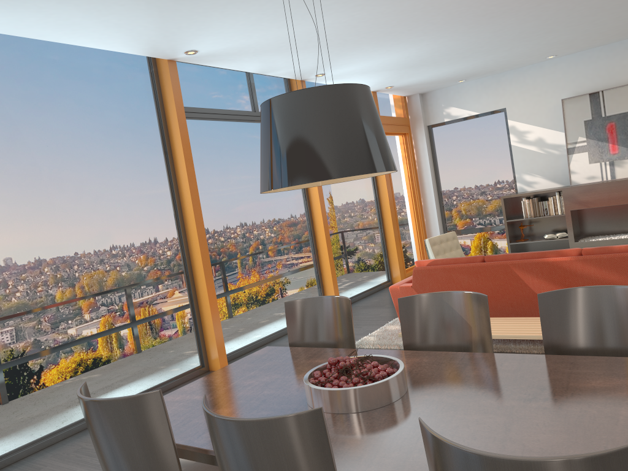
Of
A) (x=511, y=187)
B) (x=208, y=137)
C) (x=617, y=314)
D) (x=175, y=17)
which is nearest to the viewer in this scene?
(x=617, y=314)

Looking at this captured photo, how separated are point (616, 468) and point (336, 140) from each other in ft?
4.27

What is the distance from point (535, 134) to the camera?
876 centimetres

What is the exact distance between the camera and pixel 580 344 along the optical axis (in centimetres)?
242

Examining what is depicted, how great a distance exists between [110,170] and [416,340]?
11.0 ft

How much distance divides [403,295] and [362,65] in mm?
3252

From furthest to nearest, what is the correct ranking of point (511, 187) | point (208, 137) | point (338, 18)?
point (511, 187)
point (208, 137)
point (338, 18)

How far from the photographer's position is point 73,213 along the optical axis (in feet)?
15.1

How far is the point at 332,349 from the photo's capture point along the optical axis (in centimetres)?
302

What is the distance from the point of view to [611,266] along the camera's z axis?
404cm

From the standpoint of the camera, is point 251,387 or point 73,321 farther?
point 73,321

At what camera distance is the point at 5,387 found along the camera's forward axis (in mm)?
4017

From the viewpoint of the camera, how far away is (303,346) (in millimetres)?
3286

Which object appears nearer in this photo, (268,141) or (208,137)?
(268,141)

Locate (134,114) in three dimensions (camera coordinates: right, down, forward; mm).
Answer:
(-1714, -1112, 5195)

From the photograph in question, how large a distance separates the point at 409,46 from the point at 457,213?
4168 mm

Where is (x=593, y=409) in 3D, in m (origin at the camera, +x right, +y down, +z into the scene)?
(0.92, 0.59, 1.79)

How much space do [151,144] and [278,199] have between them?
195 centimetres

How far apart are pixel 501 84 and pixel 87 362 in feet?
24.7

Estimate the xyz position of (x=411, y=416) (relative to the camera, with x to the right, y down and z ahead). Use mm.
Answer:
(353, 671, 1964)

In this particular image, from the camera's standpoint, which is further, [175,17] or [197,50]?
[197,50]

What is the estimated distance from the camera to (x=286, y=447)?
1501 millimetres

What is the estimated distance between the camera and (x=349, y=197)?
26.9 feet
